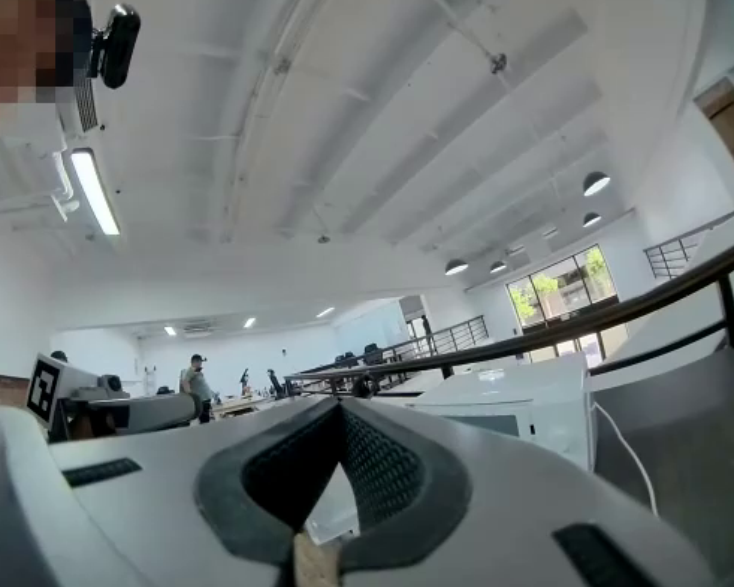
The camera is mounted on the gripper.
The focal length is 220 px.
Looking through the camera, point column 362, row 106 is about 2.23m away.
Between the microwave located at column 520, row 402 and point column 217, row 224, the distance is 3.98m.
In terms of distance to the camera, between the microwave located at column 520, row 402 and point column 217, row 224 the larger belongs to point column 217, row 224.
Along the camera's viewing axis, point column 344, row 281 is 4.73m out.
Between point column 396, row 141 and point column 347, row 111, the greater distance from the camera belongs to point column 396, row 141.
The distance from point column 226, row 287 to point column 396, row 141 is 3.63m.
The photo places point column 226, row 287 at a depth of 3.42m.
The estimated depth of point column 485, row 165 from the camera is 3.94m.
